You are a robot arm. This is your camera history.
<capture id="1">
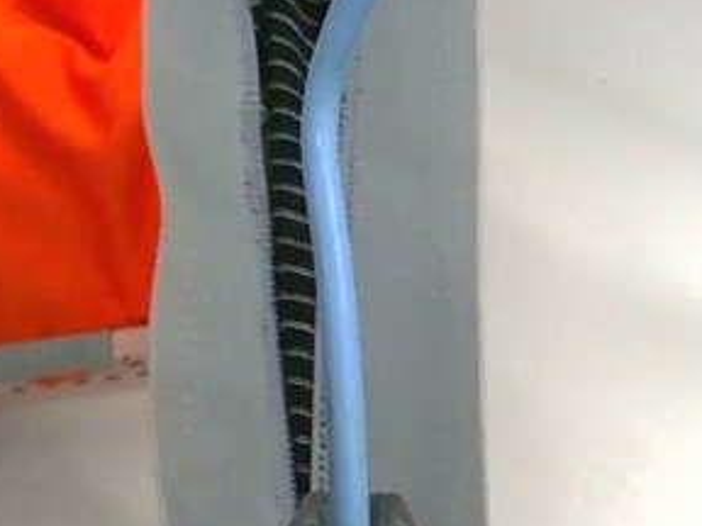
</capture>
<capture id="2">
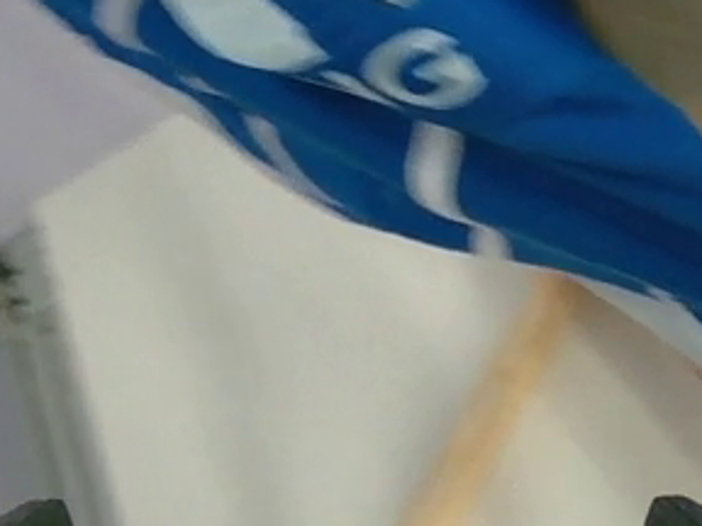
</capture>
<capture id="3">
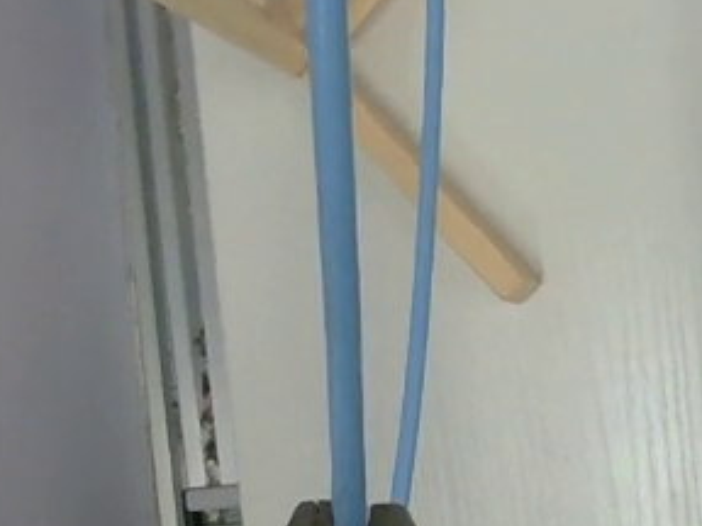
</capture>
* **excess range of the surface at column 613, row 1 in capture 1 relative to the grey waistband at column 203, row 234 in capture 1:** 14.6 inches
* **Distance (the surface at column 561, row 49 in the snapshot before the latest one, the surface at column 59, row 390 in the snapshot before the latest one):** 24.3 inches
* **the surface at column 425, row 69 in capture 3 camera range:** 17.0 inches
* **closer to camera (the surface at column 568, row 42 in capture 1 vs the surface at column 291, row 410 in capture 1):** the surface at column 291, row 410 in capture 1
